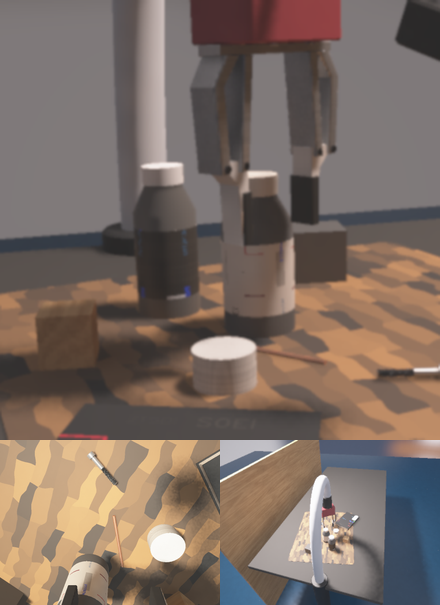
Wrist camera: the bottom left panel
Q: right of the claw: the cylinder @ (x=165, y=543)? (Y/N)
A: Y
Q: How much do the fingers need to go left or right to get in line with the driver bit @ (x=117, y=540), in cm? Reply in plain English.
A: That's 0.5 centimeters right.
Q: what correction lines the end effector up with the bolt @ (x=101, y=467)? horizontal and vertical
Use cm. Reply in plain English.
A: Move the gripper 1.4 centimeters left and 9.2 centimeters up.
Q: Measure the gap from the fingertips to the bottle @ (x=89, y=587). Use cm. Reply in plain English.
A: roughly 3.8 centimeters
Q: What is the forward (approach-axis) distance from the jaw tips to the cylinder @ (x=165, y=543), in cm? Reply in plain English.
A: The cylinder @ (x=165, y=543): 5.5 centimeters.
